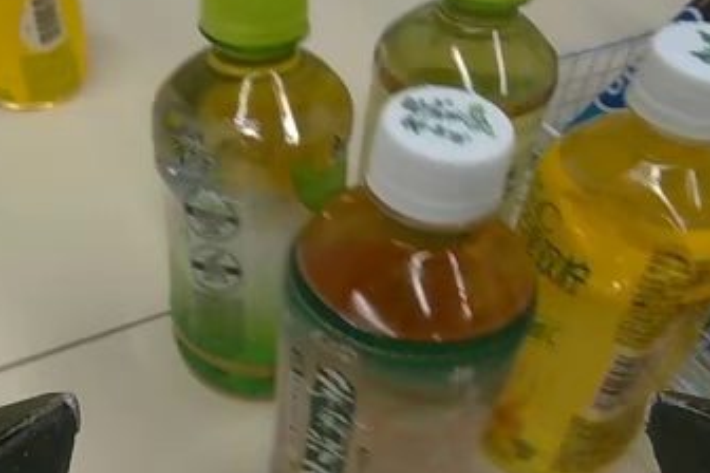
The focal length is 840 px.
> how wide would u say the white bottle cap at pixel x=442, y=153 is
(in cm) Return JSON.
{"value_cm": 2.9}
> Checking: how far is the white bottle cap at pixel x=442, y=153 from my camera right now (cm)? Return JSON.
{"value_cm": 17.3}
